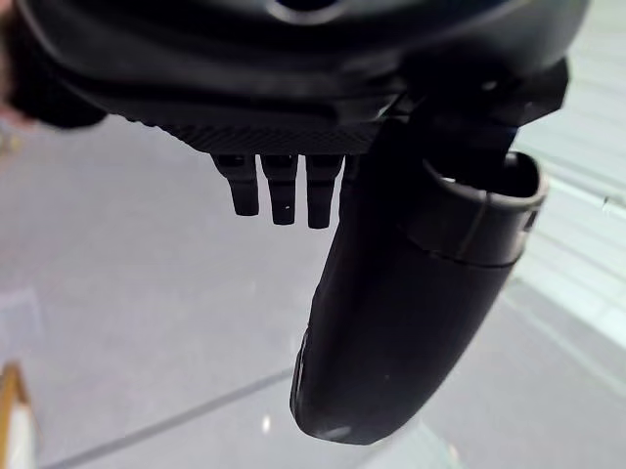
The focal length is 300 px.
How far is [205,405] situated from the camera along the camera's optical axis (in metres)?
0.634

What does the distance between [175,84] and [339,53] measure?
0.080 ft

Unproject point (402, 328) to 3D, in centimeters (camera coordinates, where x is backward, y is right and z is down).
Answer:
(-6.1, 1.5, 1.6)

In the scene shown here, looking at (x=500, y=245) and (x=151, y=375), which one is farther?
(x=151, y=375)

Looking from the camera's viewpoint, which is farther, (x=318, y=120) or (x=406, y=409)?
(x=406, y=409)

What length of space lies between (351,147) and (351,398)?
6.2 cm

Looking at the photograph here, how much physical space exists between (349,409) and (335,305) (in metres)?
0.033

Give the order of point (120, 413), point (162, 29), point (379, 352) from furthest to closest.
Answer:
point (120, 413), point (379, 352), point (162, 29)

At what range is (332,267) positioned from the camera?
0.066 m

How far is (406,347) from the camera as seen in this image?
0.064 metres

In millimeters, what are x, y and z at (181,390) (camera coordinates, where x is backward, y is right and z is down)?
(-635, -315, 299)

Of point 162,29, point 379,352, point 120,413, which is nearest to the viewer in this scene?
point 162,29

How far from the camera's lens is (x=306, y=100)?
0.151 ft

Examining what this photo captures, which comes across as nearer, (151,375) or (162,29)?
(162,29)

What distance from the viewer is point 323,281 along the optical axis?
0.071m

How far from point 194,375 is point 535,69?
75.9cm

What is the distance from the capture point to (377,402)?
0.076m

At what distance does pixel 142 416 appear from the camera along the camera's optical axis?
575 mm

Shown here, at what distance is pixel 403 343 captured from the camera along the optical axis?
63mm

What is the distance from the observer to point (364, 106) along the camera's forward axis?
0.048m

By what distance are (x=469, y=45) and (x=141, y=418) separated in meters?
0.744

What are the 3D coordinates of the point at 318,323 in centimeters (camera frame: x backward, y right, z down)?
(-7.1, -0.2, 1.8)
